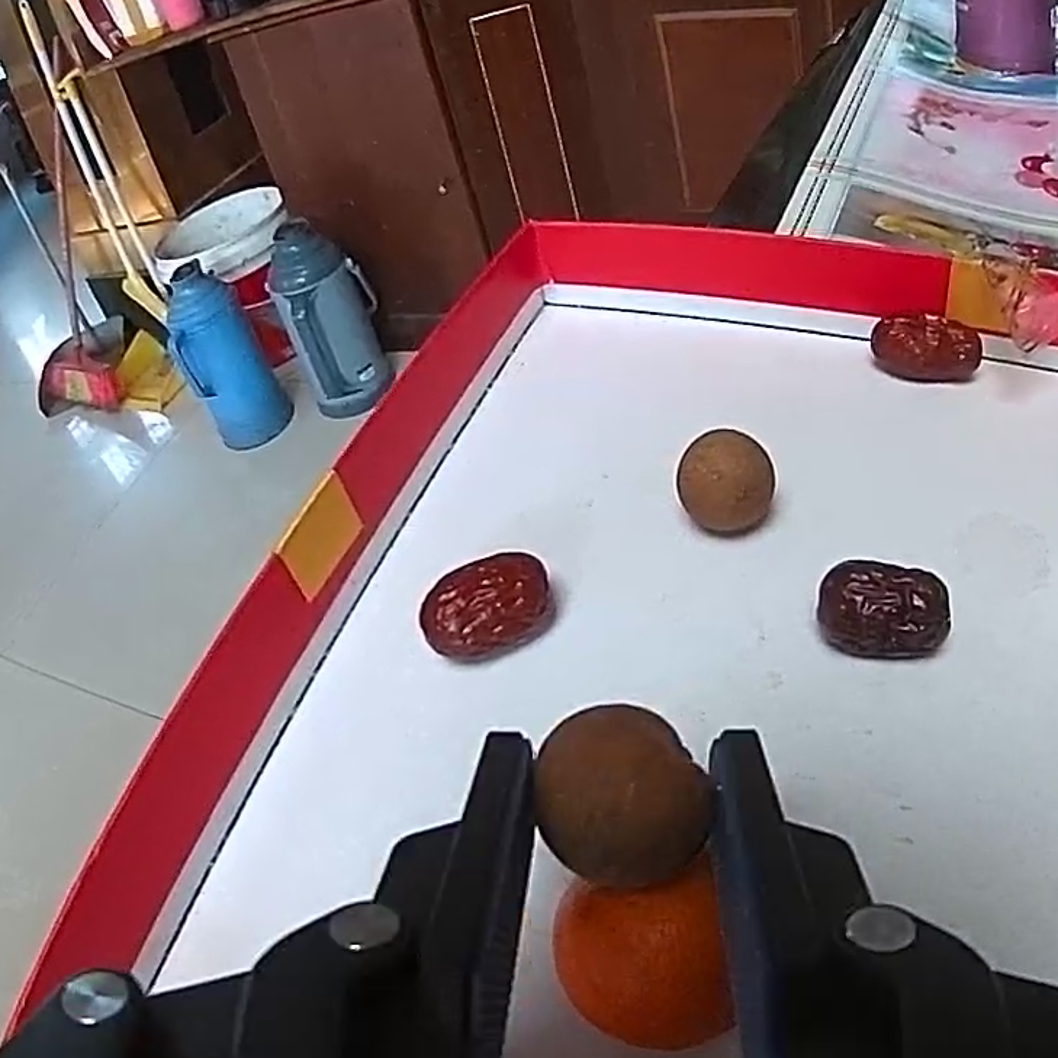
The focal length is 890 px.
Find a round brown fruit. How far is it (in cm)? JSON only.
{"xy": [620, 788], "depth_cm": 10.8}
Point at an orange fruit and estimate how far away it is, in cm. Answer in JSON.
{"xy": [643, 965], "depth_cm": 11.1}
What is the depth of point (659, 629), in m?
0.183
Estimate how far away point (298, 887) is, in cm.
15.2
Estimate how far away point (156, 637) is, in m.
1.283
